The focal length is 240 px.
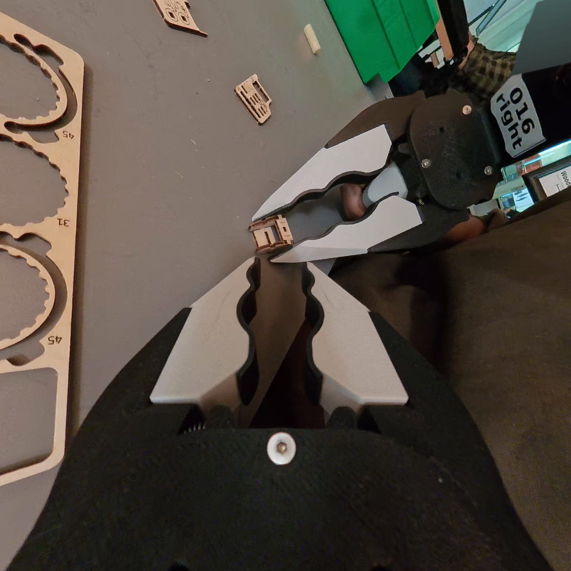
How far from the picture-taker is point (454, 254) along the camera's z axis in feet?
0.74

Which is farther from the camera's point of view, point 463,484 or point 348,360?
point 348,360

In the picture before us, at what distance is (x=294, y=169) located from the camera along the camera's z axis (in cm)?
20.9

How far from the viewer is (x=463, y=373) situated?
0.15 m

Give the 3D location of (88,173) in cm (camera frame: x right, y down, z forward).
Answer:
(-8.5, -4.9, 10.4)

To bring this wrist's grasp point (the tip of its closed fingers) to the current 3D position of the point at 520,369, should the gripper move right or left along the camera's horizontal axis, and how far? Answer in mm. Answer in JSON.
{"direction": "right", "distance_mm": 137}

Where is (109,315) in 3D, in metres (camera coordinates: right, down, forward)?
(-0.073, 0.012, 0.099)

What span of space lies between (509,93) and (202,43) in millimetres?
192

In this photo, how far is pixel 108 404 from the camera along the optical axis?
0.202ft

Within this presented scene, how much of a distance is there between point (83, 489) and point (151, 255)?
90 millimetres

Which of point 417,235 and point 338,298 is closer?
point 338,298

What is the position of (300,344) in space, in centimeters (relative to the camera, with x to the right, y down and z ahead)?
(1.1, 4.3, 17.7)

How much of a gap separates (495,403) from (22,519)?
0.686ft

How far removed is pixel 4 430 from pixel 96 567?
0.229 feet

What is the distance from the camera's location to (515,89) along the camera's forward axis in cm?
12.6

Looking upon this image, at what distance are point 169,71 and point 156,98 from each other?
0.03 meters

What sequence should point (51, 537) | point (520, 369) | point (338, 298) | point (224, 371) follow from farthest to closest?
point (520, 369) → point (338, 298) → point (224, 371) → point (51, 537)

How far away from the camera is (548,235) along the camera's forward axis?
183 mm

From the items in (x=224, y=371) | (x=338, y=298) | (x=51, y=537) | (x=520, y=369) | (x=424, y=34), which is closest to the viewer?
(x=51, y=537)

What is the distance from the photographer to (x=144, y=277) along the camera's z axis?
4.36 inches

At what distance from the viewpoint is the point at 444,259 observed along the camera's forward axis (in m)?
0.23

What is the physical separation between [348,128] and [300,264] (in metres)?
0.09

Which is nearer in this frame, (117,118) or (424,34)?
(117,118)

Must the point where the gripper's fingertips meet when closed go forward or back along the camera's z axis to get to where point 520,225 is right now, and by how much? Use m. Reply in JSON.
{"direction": "forward", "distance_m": 0.063}

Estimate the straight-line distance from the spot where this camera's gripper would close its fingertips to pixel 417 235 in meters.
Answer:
0.09

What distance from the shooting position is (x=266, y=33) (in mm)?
221

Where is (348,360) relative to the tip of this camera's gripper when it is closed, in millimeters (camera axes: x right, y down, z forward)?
(20, 38, -79)
